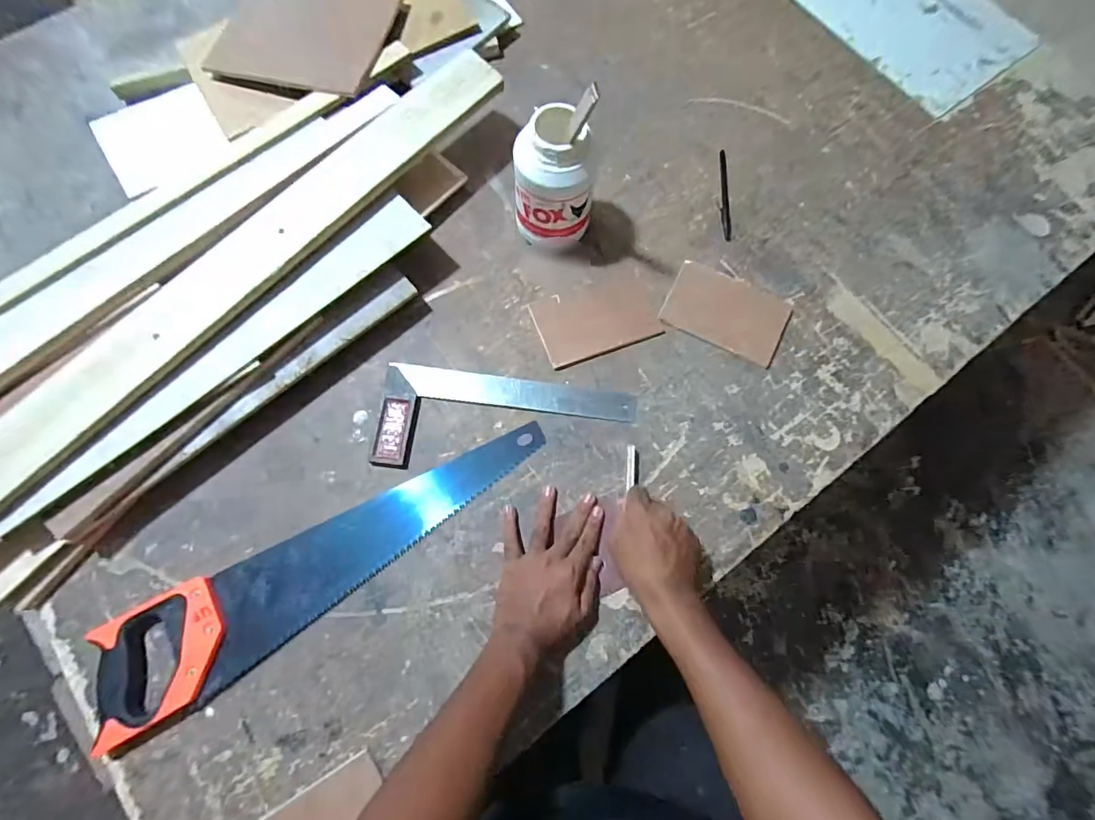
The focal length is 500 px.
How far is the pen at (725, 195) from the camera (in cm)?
69.7
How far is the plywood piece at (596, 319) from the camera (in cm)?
63.8
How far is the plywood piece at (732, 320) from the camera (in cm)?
64.1
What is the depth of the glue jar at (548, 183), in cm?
59.7
